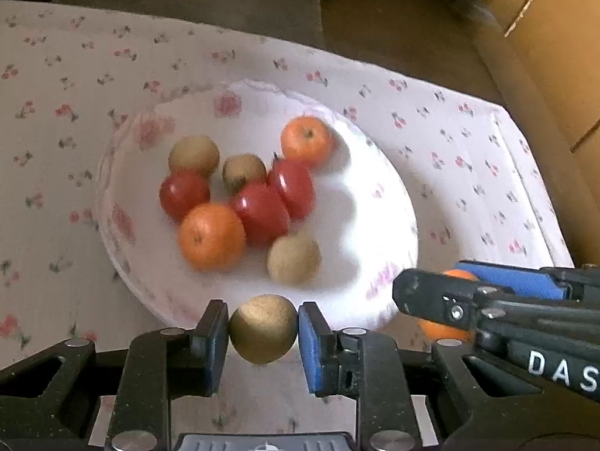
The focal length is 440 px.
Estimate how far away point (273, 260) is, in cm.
22.8
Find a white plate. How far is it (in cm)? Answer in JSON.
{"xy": [362, 221], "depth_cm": 27.8}
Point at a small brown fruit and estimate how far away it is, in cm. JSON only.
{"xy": [242, 168], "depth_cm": 25.1}
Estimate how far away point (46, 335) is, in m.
0.194
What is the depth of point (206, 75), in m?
0.333
